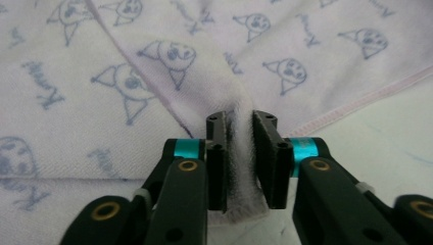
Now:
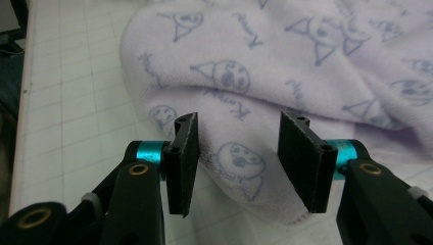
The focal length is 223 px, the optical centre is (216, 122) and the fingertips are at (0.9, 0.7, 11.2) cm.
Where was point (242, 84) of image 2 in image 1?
[24, 167]
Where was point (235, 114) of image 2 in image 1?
[24, 204]
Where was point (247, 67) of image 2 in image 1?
[33, 145]
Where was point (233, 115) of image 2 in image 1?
[19, 208]
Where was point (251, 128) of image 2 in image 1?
[39, 227]
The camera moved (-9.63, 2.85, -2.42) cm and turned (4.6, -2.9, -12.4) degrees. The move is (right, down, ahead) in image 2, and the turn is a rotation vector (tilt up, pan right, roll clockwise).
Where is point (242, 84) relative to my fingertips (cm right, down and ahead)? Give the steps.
In image 1: (24, 167)
Lens distortion: small
Without the rotation = (24, 167) rotated by (-4.6, 2.9, 12.4) degrees = (34, 143)
Disparity in x = 34 − 242 = -208 px
Pixels from centre = 34 − 216 = -182 px
Depth = (focal length × move right − pixels from centre × move ahead) ÷ disparity = (223 × (-9.63) − (-182) × (-2.42)) ÷ (-208) = (-2147.49 − 440.44) ÷ (-208) = -2587.93 ÷ (-208) = 12.4 cm
Right of the camera = (x − centre x) × depth ÷ focal length = (242 − 216) × 12.4 ÷ 223 = 1.4 cm
Down from the camera = (y − centre y) × depth ÷ focal length = (84 − 122) × 12.4 ÷ 223 = -2.1 cm
From the fingertips = (right, down, depth) − fingertips = (1.4, -2.1, 12.4) − (0.9, 0.7, 11.2) = (0.5, -2.8, 1.2) cm
Is that point where the fingertips would close? no
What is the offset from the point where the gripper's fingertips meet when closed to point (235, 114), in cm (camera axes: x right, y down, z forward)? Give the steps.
In image 1: (24, 204)
Lens distortion: small
Without the rotation = (24, 204) rotated by (-4.6, 2.9, 12.4) degrees = (24, 179)
Disparity in x = 24 − 235 = -211 px
Pixels from centre = 24 − 216 = -192 px
Depth = (focal length × move right − pixels from centre × move ahead) ÷ disparity = (223 × (-9.63) − (-192) × (-2.42)) ÷ (-211) = (-2147.49 − 464.64) ÷ (-211) = -2612.13 ÷ (-211) = 12.4 cm
Right of the camera = (x − centre x) × depth ÷ focal length = (235 − 216) × 12.4 ÷ 223 = 1.1 cm
Down from the camera = (y − centre y) × depth ÷ focal length = (114 − 122) × 12.4 ÷ 223 = -0.4 cm
From the fingertips = (right, down, depth) − fingertips = (1.1, -0.4, 12.4) − (0.9, 0.7, 11.2) = (0.2, -1.1, 1.2) cm
Is that point where the fingertips would close? maybe
